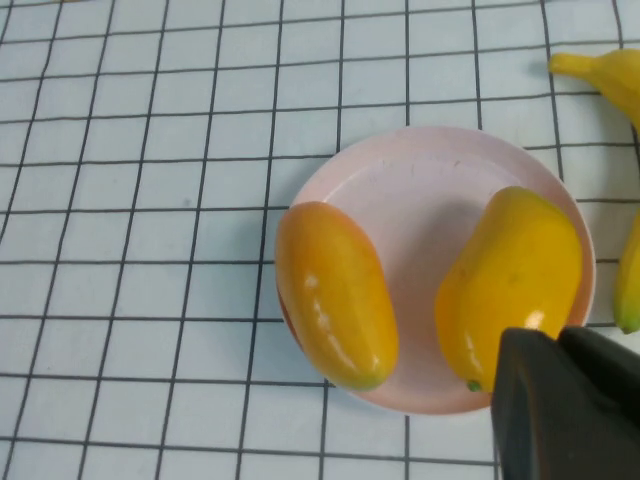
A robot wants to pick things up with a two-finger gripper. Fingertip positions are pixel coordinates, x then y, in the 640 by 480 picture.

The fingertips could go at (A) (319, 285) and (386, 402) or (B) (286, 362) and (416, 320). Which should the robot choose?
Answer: B

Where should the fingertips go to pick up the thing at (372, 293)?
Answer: [[266, 313], [404, 279]]

